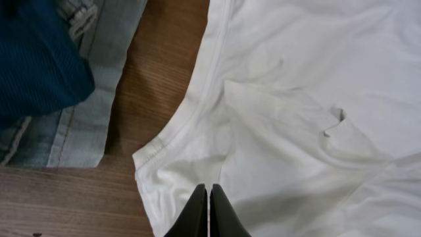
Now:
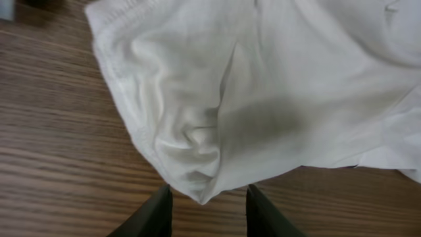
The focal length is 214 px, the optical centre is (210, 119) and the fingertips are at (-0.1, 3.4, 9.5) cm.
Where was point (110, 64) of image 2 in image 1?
[143, 185]
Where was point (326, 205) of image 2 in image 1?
out of view
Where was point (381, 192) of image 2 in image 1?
out of view
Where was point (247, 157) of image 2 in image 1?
out of view
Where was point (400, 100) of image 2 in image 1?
[349, 195]
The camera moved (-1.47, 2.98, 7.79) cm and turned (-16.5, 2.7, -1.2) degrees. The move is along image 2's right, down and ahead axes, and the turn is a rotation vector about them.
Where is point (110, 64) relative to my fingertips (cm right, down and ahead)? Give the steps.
Match in image 1: (143, 185)
Lens distortion: small
Without the rotation = (143, 185) rotated by (16.5, -2.7, 1.2) degrees = (134, 120)
Disparity in y = 120 - 64 = 56 px
Pixels from centre = 120 - 119 = 1 px
Depth = (focal length * move down - pixels from centre * move ahead) / disparity = (214 * 2.98 - 1 * 7.79) / 56 = (637.72 - 7.79) / 56 = 629.93 / 56 = 11.2 cm
Right of the camera = (x - centre x) * depth / focal length = (110 - 210) * 11.2 / 214 = -5.2 cm
Down from the camera = (y - centre y) * depth / focal length = (64 - 119) * 11.2 / 214 = -2.9 cm
Offset = (right, down, depth) - fingertips = (-5.2, -2.9, 11.2) - (-0.1, 3.4, 9.5) = (-5.1, -6.3, 1.7) cm
Is that point where the fingertips would close? no
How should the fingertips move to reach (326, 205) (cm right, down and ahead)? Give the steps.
Match in image 1: out of view, so can't triangulate
Estimated depth: about 21.6 cm
Right of the camera: about 11.8 cm
Down from the camera: about 8.8 cm
Offset = (right, down, depth) - fingertips = (11.8, 8.8, 21.6) - (-0.1, 3.4, 9.5) = (11.9, 5.4, 12.1) cm
Is that point where the fingertips would close? no
